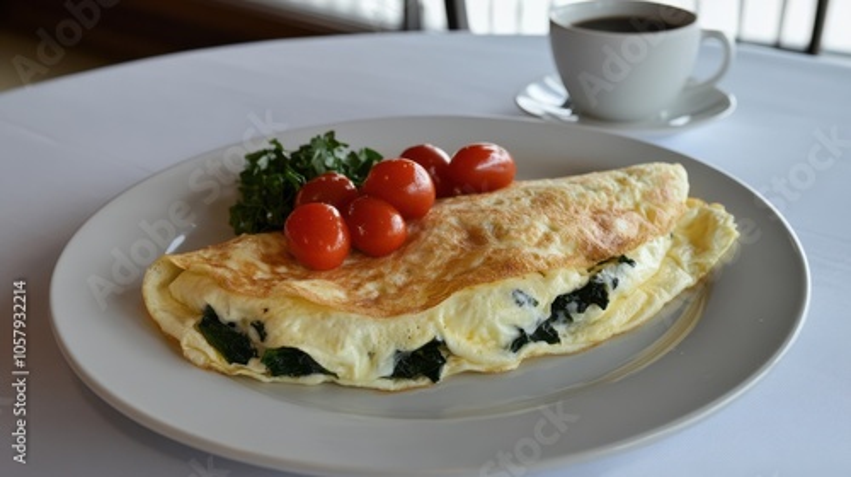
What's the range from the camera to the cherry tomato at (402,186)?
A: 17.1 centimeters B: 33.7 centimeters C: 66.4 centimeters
C
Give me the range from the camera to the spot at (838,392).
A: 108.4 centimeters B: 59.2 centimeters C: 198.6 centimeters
B
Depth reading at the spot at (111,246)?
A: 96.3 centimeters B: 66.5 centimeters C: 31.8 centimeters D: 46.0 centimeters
B
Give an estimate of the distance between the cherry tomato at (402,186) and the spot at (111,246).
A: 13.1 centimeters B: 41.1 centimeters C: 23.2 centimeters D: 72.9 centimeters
A
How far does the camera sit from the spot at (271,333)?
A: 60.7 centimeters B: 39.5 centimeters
A
